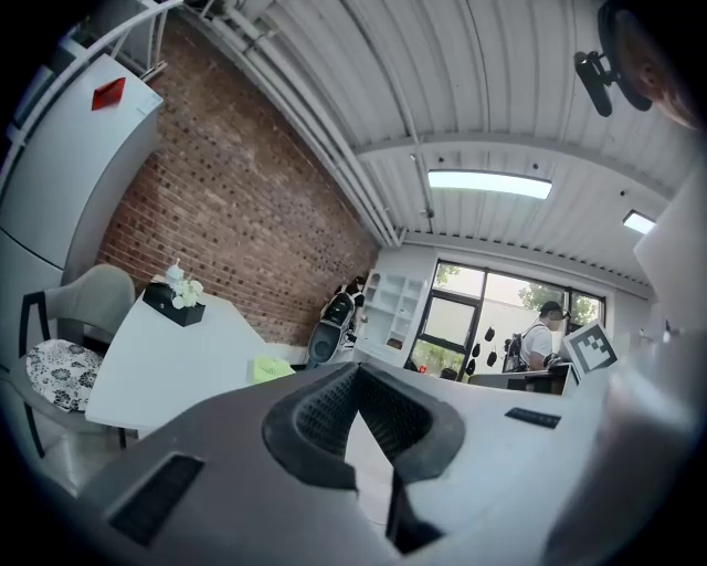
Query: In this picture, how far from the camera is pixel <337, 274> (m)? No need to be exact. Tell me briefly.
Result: Around 2.5 metres.
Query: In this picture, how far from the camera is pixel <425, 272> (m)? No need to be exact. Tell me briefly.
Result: Around 2.8 metres.
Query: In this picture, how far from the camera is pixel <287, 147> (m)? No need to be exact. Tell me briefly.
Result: Around 1.3 metres.
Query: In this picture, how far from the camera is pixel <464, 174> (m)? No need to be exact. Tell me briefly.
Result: Around 1.2 metres.
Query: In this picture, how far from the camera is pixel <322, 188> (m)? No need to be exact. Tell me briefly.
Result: Around 1.9 metres.
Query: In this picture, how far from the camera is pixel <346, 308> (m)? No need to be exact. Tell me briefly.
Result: Around 2.0 metres.
